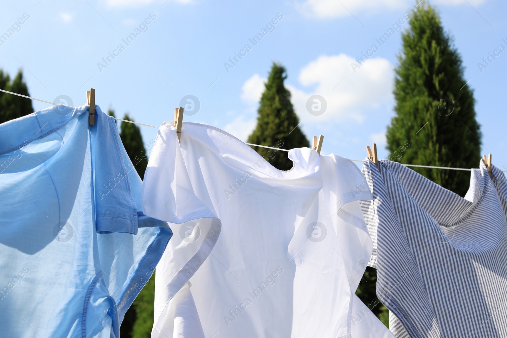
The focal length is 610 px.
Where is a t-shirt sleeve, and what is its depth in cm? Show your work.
Location: (111, 179)
Edge pixels: (98, 106), (119, 231)
Apparent span = √((119 - 98)² + (231 - 106)²) = 127 px
True span ≈ 22.3 cm
Depth = focal length × true span / apparent span = 610 × 22.3 / 127 = 107.1 cm
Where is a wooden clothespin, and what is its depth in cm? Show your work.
Location: (91, 105)
Edge pixels: (90, 88), (92, 125)
Apparent span = √((92 - 90)² + (125 - 88)²) = 37 px
True span ≈ 6.9 cm
Depth = focal length × true span / apparent span = 610 × 6.9 / 37 = 113.8 cm
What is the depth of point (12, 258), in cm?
99.8
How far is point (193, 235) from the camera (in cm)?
111.3
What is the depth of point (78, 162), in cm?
108.1
